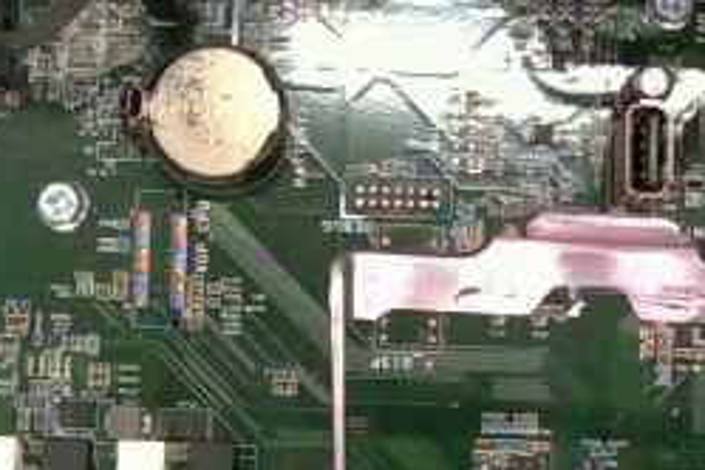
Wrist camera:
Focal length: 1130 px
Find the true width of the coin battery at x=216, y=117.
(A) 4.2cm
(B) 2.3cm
(B) 2.3cm
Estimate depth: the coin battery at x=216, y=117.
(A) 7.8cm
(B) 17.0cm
(B) 17.0cm
